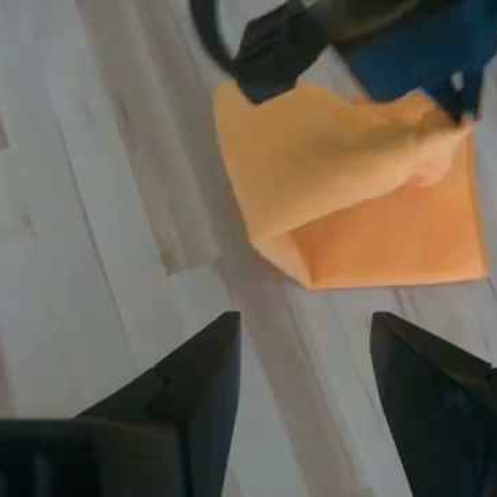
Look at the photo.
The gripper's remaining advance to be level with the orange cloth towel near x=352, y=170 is 6.4 in.
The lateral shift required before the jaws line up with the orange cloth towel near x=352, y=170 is 1.6 in right.
